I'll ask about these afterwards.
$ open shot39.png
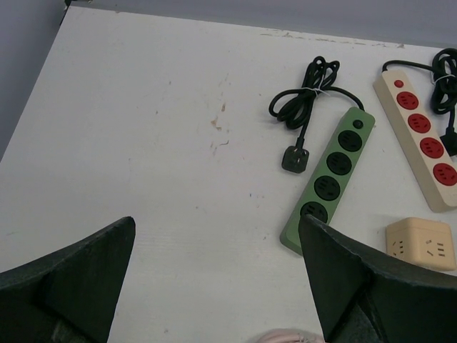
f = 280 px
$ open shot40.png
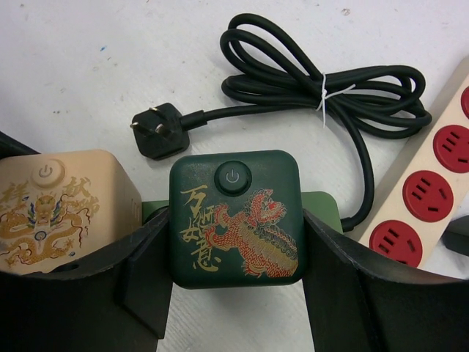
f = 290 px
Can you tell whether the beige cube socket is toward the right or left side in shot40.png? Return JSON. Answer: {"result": "left"}
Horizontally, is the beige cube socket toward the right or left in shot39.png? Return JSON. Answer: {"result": "right"}
